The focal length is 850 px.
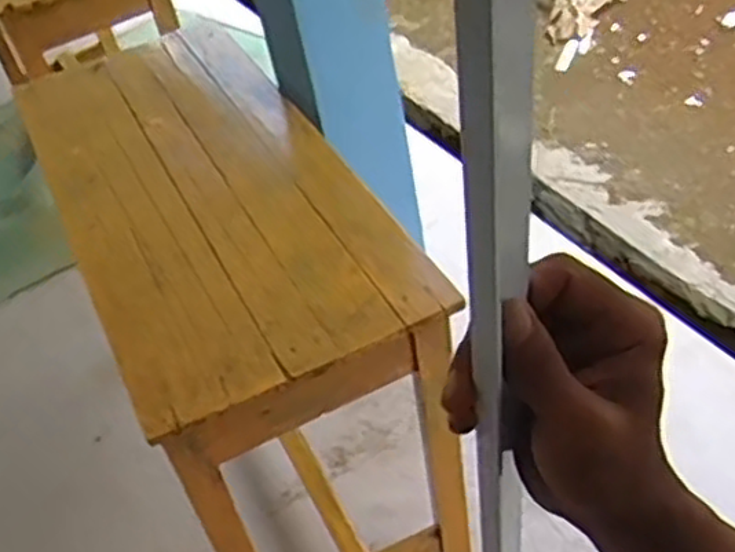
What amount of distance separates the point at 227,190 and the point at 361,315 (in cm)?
40.4

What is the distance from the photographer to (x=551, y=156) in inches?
114.40

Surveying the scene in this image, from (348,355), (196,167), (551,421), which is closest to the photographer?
(551,421)

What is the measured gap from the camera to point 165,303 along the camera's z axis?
122.7cm

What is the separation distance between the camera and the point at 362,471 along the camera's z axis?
1.832 meters

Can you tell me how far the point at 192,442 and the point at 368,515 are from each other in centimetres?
76.3

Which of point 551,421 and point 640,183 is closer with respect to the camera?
point 551,421

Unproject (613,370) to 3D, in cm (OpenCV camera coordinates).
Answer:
(10.2, 4.0, 35.2)

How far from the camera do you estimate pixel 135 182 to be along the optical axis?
58.90 inches

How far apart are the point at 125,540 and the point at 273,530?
1.013 ft

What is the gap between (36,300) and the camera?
2.414 metres

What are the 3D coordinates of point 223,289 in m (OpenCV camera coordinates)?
(-0.208, 0.022, 1.235)

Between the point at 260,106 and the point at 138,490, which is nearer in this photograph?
the point at 260,106

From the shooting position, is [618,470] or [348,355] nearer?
[618,470]

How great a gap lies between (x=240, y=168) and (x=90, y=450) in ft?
3.023

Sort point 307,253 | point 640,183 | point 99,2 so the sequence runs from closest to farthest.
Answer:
point 307,253 → point 99,2 → point 640,183

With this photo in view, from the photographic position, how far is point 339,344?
3.658ft

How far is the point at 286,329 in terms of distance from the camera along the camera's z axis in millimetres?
1144

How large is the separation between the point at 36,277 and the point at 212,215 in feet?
4.327

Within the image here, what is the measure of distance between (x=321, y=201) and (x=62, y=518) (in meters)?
1.029

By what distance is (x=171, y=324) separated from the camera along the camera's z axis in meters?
1.190

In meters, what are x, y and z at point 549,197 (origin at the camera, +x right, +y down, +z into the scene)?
(0.580, -0.243, 2.758)

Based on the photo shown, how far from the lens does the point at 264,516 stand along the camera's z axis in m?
1.795
